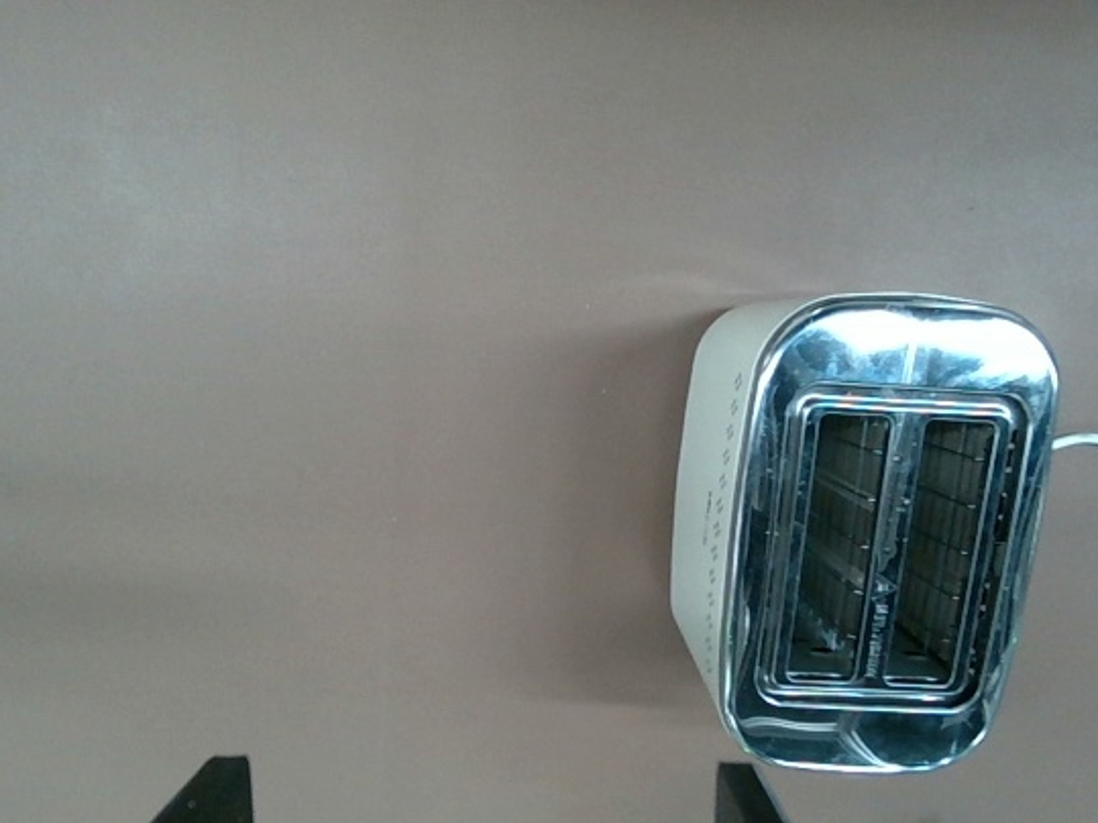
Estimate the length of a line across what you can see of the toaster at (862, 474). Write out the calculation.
Real size ≈ 24.5 cm
Edges: (830, 769), (883, 295)
Size in pixels = √((883 - 830)² + (769 - 295)²) = 477 px
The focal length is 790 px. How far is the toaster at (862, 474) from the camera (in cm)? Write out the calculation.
Distance from the camera = focal length × real size / size in pixels = 790 × 24.5 / 477 = 40.6 cm
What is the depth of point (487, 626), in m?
0.59
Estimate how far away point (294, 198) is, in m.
0.52
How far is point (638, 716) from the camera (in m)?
0.60
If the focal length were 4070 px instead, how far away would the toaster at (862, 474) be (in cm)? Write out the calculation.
Distance from the camera = focal length × real size / size in pixels = 4070 × 24.5 / 477 = 209.0 cm
